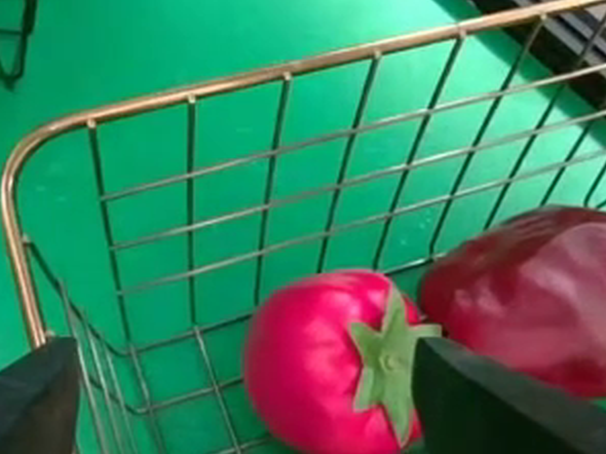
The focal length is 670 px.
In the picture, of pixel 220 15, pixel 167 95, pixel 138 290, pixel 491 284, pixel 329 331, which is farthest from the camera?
pixel 220 15

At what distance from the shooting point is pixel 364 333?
0.218 metres

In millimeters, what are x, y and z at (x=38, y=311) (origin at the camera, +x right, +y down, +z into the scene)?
(-60, 19, 145)

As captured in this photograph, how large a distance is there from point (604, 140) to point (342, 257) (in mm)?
159

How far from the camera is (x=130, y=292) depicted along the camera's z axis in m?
0.275

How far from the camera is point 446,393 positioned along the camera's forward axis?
98mm

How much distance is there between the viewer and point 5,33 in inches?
12.58

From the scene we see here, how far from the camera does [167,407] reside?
26.0 centimetres

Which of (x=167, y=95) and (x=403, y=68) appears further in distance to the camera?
(x=403, y=68)

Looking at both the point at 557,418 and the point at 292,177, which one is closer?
the point at 557,418

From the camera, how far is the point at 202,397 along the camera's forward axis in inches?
10.44

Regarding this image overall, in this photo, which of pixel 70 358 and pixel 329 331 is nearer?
pixel 70 358

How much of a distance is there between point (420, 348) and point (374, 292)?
0.119 m

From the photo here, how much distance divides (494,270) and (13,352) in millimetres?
188

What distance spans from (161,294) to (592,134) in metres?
0.237

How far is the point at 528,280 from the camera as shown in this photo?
242 millimetres

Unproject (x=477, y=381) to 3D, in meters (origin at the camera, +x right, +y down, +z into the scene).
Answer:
(0.022, 0.020, 0.091)

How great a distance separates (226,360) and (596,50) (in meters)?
0.255

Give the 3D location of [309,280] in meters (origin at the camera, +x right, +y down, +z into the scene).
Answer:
(0.001, 0.019, 0.234)

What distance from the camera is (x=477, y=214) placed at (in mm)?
333

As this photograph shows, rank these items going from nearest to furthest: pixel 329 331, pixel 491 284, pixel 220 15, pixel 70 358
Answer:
pixel 70 358, pixel 329 331, pixel 491 284, pixel 220 15

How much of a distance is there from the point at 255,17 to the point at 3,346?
0.213 metres

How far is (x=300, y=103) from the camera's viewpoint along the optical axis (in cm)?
34.2
